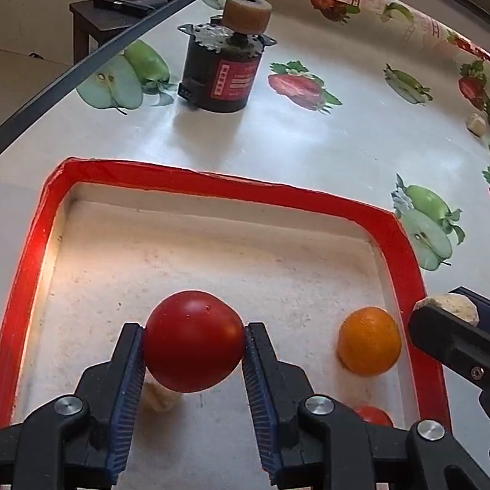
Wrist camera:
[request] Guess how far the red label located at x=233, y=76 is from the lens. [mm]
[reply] The red label located at x=233, y=76 sits about 260 mm away.
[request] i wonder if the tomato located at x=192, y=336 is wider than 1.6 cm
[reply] yep
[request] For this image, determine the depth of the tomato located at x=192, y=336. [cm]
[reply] 10.8 cm or so.
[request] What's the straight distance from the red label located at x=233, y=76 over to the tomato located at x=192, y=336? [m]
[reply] Approximately 0.214 m.
